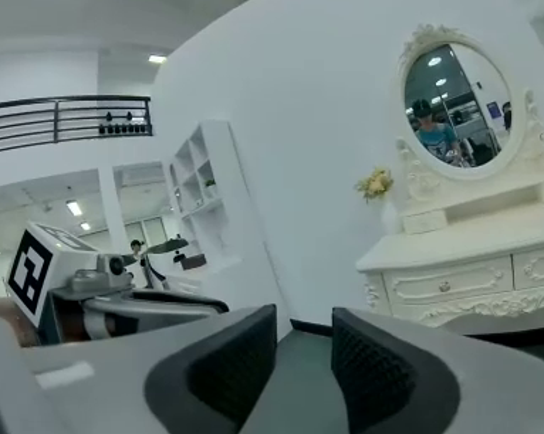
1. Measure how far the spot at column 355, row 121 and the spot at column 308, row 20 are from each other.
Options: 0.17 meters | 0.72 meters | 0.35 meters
0.72 meters
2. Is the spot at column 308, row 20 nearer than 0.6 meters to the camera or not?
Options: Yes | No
No
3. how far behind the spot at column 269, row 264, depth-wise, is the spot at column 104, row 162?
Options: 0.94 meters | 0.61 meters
0.94 meters
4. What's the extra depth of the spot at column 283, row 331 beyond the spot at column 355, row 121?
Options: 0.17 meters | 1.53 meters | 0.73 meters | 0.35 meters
0.73 meters
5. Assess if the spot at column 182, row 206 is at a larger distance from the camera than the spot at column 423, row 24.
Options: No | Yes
Yes
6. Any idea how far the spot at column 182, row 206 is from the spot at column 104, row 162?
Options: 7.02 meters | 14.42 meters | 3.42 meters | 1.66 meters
1.66 meters
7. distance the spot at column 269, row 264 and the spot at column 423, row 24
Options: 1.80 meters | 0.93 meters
1.80 meters
